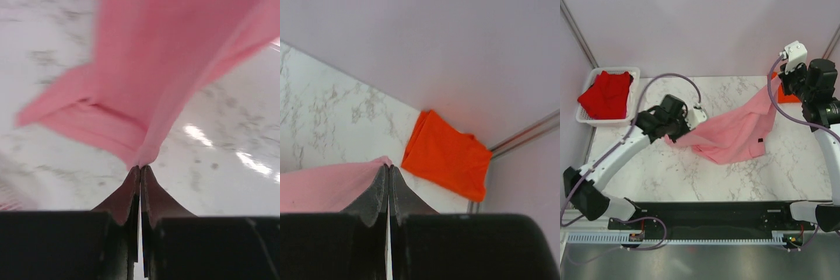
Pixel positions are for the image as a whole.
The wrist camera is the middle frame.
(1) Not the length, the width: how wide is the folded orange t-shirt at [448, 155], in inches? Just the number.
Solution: 8.9
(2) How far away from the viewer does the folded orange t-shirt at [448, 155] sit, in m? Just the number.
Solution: 0.609
